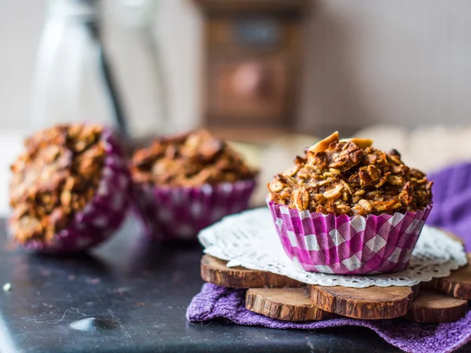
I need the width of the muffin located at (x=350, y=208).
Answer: 6.8 cm
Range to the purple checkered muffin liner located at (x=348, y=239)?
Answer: 39.1 cm
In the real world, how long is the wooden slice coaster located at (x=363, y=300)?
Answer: 4.0 cm
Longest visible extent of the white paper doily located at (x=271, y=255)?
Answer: 12.3 cm
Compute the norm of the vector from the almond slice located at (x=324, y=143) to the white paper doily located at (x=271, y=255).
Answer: 5.8 cm
